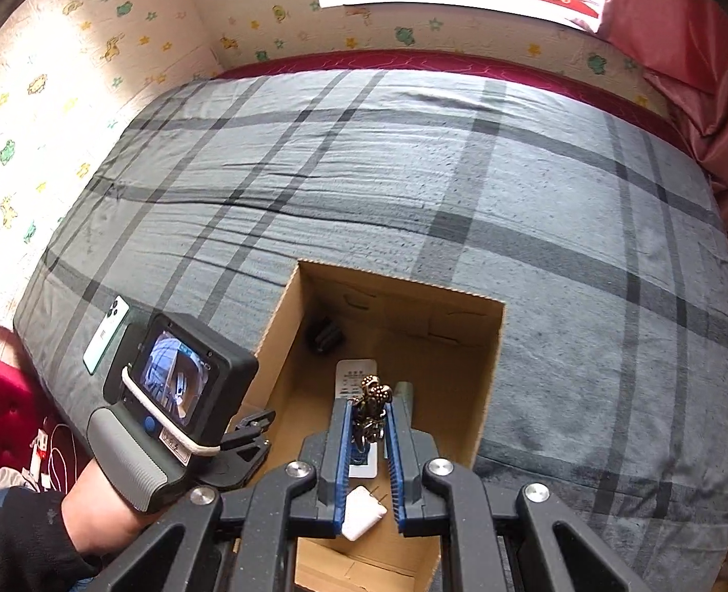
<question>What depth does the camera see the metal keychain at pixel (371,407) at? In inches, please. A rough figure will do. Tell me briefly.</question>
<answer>The metal keychain at pixel (371,407) is at a depth of 5 in.</answer>
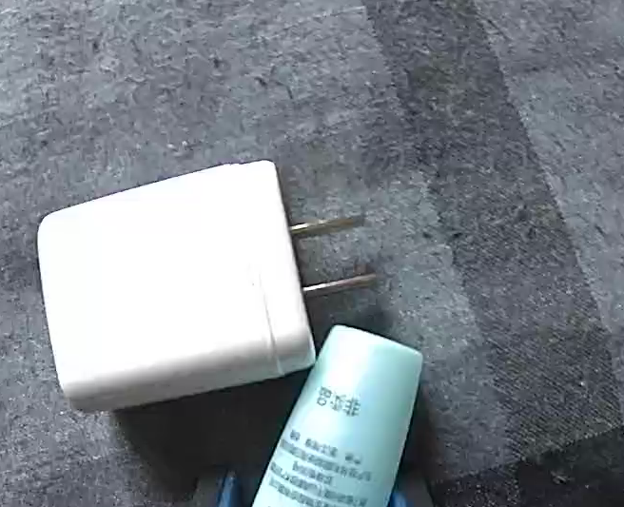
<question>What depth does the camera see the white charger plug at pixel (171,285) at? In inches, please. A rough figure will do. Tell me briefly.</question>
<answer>The white charger plug at pixel (171,285) is at a depth of 4 in.</answer>
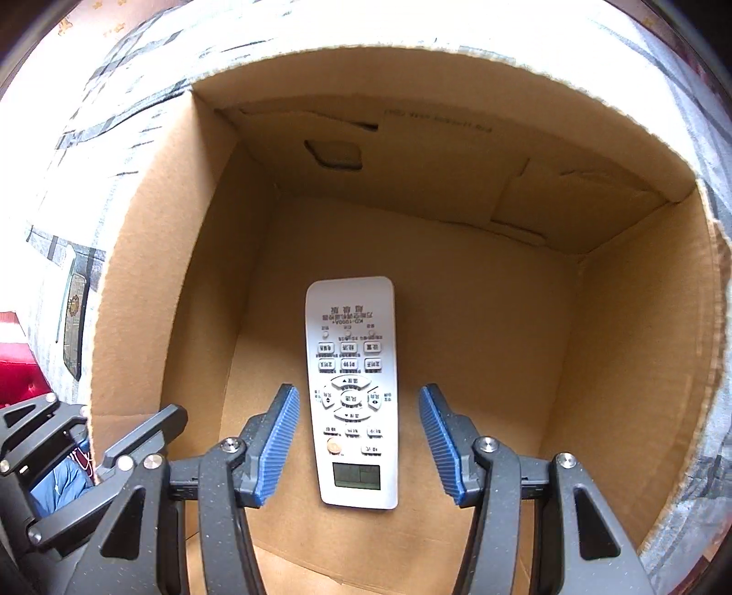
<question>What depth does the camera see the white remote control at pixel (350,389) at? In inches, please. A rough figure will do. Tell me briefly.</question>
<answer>The white remote control at pixel (350,389) is at a depth of 6 in.</answer>
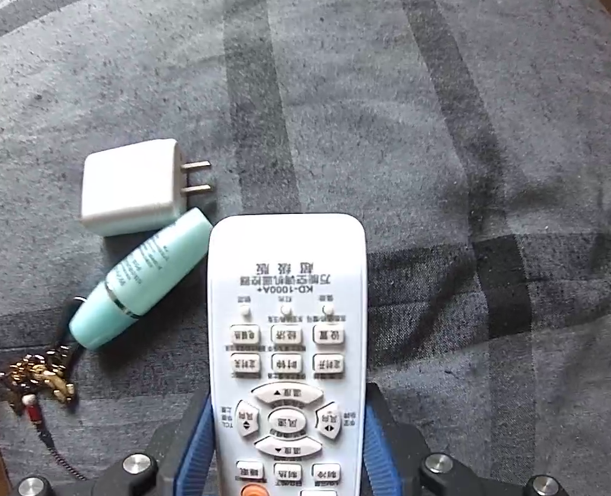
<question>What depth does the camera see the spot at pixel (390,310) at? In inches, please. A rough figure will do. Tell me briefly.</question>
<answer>The spot at pixel (390,310) is at a depth of 7 in.</answer>
